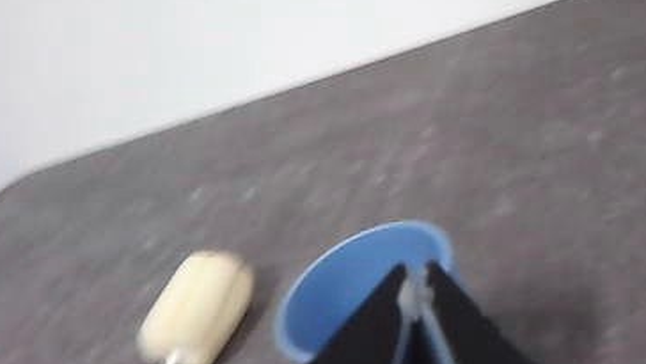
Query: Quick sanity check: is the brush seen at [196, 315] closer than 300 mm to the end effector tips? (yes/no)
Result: No.
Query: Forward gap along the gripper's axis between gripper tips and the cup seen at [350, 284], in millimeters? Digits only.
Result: 212
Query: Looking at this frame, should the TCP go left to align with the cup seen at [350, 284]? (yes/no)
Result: Yes.
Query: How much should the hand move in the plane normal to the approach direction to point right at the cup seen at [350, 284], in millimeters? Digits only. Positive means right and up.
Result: (-31, -134)
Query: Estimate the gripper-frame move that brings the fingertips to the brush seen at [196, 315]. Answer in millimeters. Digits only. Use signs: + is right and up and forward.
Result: (-140, -223, 318)
